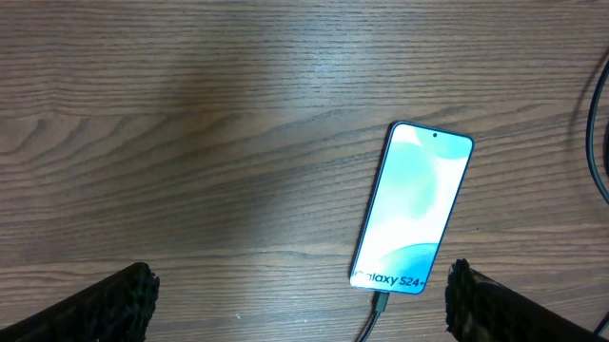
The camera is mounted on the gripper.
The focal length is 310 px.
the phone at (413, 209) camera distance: 0.27 metres
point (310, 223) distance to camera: 0.28 metres
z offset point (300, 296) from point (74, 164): 0.05 metres
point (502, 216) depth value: 0.30 metres
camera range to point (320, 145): 0.26 metres
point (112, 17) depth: 0.22 metres
